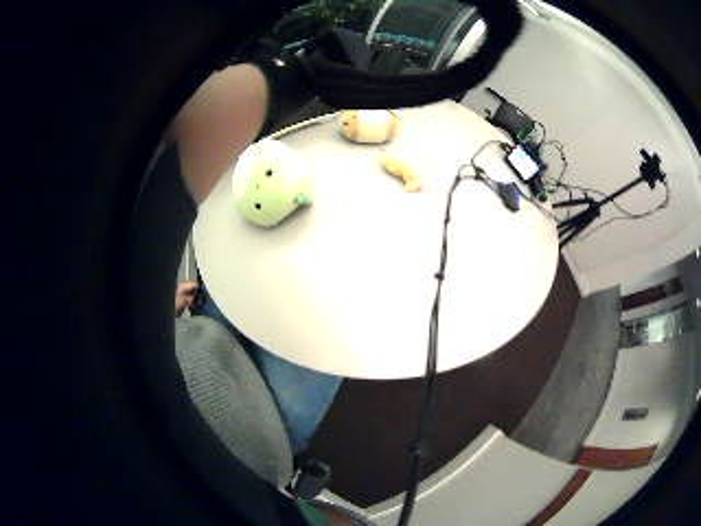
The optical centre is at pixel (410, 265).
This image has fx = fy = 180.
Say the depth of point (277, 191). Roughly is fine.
17 cm.
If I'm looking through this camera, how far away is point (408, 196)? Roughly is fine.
31 cm.
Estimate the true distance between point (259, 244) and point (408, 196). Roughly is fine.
27 cm.
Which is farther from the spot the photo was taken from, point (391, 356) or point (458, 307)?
Point (458, 307).
